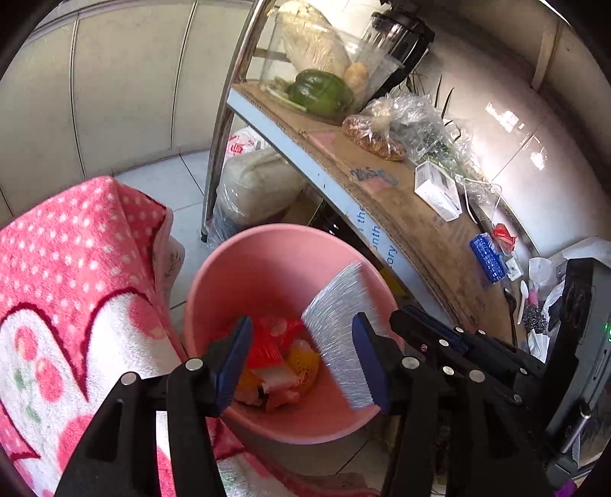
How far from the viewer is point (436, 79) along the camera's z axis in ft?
1.261

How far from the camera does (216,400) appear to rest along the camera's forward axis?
6.4cm

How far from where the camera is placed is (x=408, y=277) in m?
0.252

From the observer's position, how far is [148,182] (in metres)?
0.741

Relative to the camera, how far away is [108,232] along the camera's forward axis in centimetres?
13.6

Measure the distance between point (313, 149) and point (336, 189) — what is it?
6.1 centimetres

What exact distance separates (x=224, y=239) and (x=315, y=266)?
0.340m

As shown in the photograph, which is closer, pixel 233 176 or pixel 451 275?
pixel 451 275

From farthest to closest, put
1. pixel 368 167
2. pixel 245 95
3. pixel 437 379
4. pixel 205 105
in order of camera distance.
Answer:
pixel 205 105 > pixel 245 95 > pixel 368 167 > pixel 437 379

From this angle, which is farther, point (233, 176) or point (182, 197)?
point (182, 197)

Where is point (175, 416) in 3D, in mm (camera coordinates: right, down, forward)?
(-37, 45, 50)

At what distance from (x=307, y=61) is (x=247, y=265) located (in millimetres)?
338

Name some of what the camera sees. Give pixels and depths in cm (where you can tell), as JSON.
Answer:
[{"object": "table", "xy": [76, 245]}, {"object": "yellow mesh", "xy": [304, 363]}, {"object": "blurred red box", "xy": [267, 352], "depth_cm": 26.7}, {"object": "pink bin", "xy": [237, 245], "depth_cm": 22.8}, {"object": "white sack", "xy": [252, 184], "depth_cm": 43.1}]

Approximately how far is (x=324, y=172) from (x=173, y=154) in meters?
0.871

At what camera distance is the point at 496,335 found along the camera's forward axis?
216 millimetres

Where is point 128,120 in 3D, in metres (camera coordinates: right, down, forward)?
(-0.618, -0.491, 0.544)

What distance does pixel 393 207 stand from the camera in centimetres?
25.0

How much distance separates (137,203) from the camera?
19.4 centimetres
